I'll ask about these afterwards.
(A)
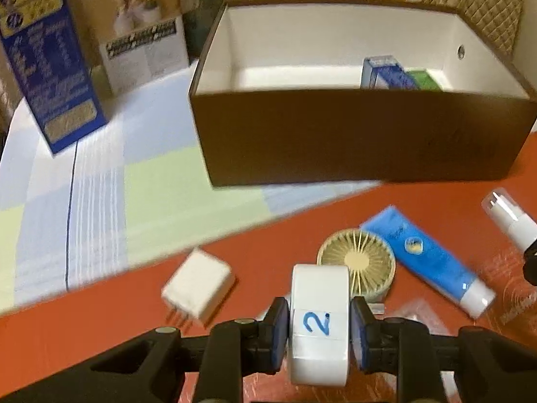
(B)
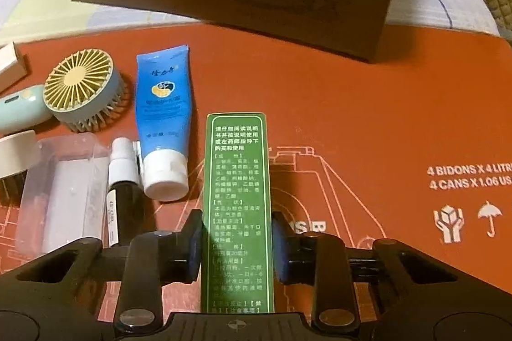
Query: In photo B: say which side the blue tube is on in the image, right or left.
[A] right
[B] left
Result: B
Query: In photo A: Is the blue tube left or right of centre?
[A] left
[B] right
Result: B
